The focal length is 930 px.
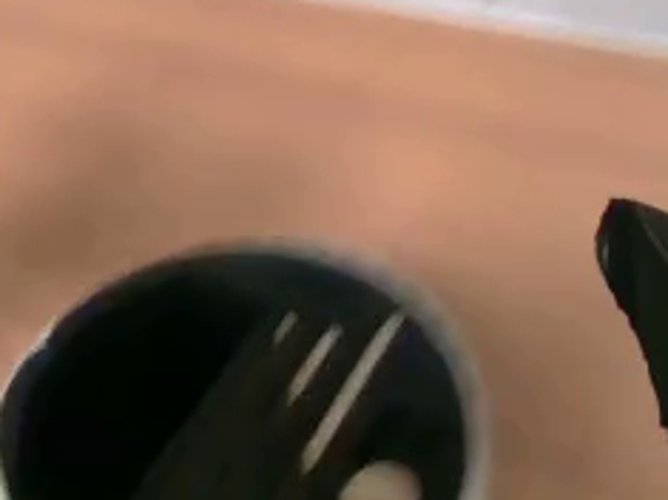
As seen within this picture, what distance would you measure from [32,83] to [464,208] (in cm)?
40.8

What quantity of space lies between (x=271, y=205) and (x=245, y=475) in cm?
38.9

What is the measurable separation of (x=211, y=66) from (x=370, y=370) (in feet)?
1.744

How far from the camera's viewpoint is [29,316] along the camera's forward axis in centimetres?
59.3

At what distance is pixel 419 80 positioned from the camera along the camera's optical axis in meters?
0.716

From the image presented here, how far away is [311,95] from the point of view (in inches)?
28.76

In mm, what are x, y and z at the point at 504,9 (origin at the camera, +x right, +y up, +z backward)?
(122, 177, -712)

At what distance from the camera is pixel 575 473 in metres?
0.482

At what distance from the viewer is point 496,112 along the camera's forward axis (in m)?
0.684

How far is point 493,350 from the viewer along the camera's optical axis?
1.769 ft

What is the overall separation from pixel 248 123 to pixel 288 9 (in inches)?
5.15

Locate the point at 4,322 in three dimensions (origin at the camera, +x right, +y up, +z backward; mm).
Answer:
(-220, -49, -593)

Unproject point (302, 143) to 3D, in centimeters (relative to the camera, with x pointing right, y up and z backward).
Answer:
(-2.6, 7.8, -69.0)

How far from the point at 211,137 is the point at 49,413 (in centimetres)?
44.3

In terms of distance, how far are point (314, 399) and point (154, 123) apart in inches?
19.17

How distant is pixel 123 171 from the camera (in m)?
0.691

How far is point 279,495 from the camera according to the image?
26.5cm

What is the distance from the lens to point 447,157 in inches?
26.03
